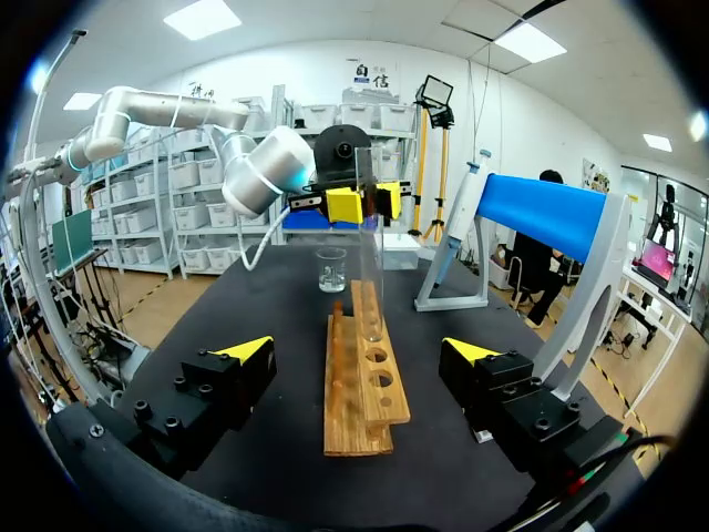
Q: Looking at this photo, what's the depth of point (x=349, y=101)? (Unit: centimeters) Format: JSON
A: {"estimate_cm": 198.3}
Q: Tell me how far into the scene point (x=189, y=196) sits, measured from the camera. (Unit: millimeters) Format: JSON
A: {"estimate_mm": 2190}
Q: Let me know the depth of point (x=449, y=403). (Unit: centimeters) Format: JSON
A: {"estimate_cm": 23.5}
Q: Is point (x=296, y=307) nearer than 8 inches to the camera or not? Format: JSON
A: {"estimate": false}
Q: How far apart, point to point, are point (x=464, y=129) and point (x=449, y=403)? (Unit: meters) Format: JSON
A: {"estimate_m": 2.741}
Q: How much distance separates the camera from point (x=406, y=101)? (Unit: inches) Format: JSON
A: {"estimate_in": 79.3}
